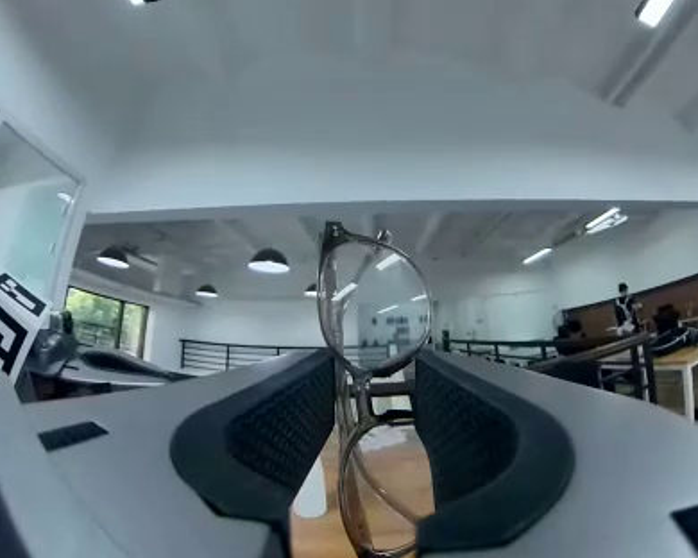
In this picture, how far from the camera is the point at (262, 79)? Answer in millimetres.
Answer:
2055 millimetres
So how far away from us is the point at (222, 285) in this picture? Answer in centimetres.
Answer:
738.4 centimetres
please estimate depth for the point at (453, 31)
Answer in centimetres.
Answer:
165.0 centimetres
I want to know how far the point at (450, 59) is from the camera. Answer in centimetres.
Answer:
195.1 centimetres
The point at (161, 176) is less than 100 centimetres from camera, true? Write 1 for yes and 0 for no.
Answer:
0
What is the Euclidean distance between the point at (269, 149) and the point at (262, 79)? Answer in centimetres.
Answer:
86.9 centimetres
